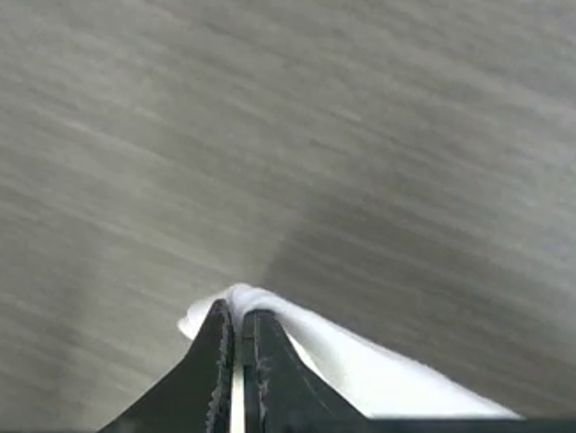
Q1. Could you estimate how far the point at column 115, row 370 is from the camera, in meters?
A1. Around 0.270 m.

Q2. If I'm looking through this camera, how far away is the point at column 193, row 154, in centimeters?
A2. Around 25.0 cm.

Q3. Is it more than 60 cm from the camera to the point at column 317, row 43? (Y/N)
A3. N.

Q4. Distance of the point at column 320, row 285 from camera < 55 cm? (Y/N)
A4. Y.

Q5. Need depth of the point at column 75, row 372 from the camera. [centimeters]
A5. Around 27.1 cm.

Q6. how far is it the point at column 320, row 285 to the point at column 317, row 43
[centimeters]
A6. Around 8.6 cm.

